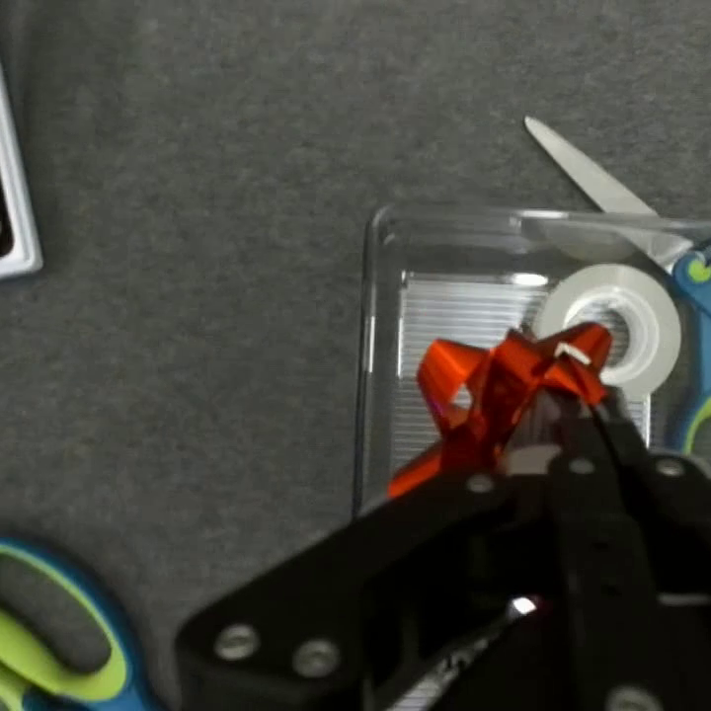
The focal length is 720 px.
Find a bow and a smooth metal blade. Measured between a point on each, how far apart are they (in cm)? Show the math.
Bow: pixel (509, 380), depth ~ 17.0 cm
Smooth metal blade: pixel (588, 173), depth ~ 29.6 cm
Gap in the image plane ~ 9.1 cm
Depth gap = 29.6 - 17.0 = 12.6 cm
Distance = sqrt(gap in the image plane**2 + depth gap**2) = sqrt(9.1**2 + 12.6**2) = 15.5 cm
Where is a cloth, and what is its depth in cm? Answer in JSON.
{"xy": [202, 327], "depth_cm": 27.6}
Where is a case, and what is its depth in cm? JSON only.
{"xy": [459, 243], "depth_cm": 28.6}
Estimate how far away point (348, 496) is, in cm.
27.8
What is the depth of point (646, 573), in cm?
9.2
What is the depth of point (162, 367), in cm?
27.3
